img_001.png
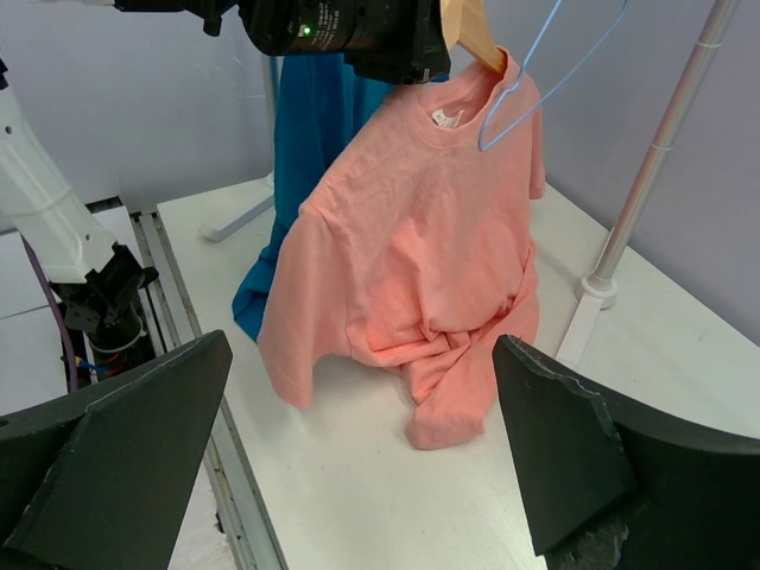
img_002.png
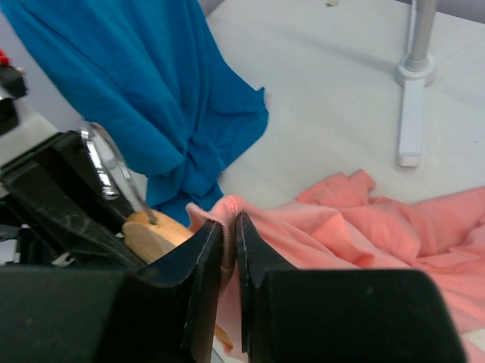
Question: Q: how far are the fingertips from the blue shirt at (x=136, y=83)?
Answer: ~27 centimetres

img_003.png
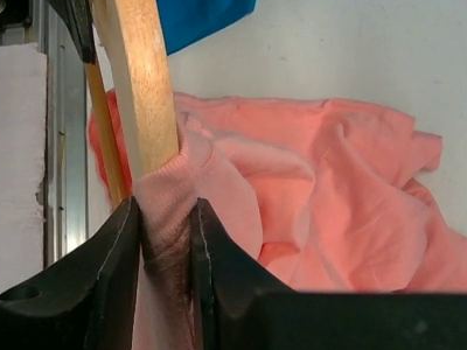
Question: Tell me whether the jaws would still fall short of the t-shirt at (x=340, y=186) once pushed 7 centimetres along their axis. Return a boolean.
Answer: true

